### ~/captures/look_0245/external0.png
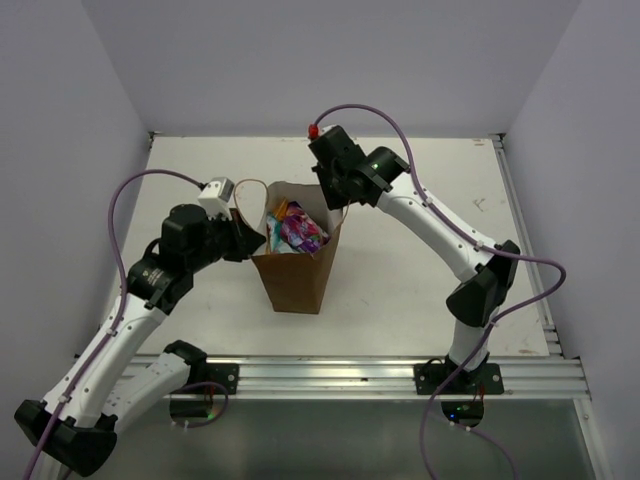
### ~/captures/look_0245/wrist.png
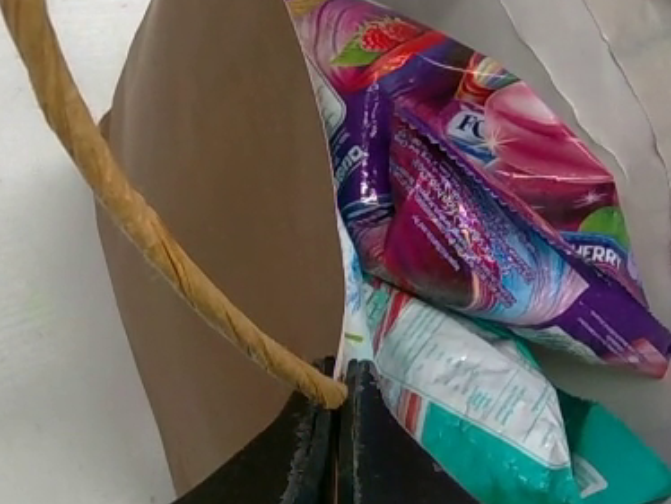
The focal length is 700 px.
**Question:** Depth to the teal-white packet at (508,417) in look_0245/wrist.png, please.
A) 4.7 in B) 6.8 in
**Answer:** B

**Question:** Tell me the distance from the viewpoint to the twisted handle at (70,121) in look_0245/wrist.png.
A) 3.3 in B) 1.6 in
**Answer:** A

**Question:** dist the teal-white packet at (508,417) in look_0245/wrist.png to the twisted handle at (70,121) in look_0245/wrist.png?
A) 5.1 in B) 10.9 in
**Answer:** A

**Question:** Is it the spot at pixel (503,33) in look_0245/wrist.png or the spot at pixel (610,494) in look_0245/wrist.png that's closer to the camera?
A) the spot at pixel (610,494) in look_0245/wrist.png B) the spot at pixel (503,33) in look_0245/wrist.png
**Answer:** A

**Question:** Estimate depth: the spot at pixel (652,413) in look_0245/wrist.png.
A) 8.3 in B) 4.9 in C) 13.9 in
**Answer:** A

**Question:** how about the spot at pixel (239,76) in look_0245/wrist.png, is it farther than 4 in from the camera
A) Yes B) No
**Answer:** A

